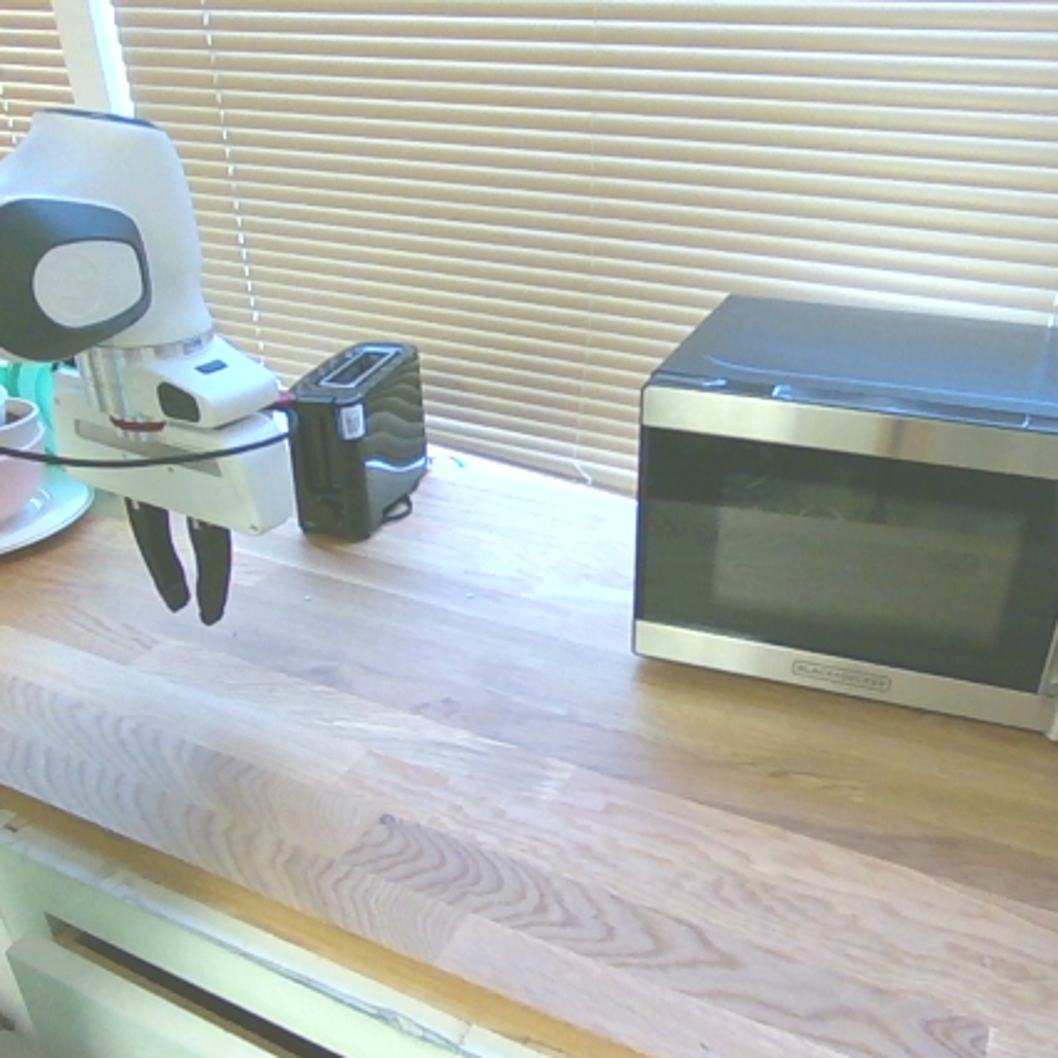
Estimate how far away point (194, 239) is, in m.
0.61
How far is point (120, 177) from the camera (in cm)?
56.0
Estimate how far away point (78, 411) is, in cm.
68.4
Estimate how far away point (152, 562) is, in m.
0.73
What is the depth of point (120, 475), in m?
0.69
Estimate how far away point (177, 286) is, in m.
0.61
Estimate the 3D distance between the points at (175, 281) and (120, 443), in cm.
13.5
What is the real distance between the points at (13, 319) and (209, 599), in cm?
25.5
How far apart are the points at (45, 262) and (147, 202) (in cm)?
9.0
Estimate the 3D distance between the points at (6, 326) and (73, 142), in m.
0.12
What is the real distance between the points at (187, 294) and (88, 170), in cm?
9.1
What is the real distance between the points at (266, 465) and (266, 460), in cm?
0.3
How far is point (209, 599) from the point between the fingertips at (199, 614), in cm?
4.0
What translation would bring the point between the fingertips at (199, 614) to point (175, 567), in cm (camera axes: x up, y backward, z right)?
3.6, 1.1, -1.4
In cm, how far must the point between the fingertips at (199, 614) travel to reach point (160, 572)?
4.3
